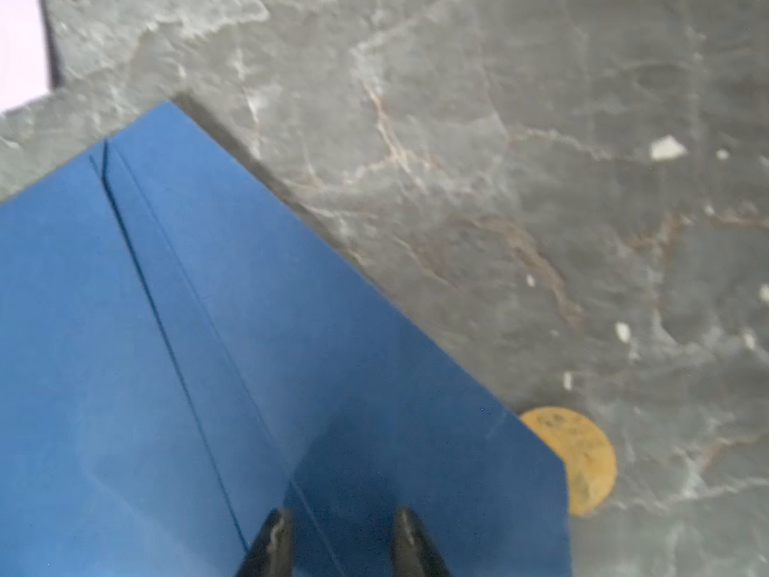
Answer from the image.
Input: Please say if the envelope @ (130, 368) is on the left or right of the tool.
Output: The envelope @ (130, 368)? left.
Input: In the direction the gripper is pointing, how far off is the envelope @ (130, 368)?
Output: 0.015 m in the pointing direction.
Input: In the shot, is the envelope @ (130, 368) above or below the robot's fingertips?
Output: The envelope @ (130, 368) appears above the robot's fingertips in the shot.
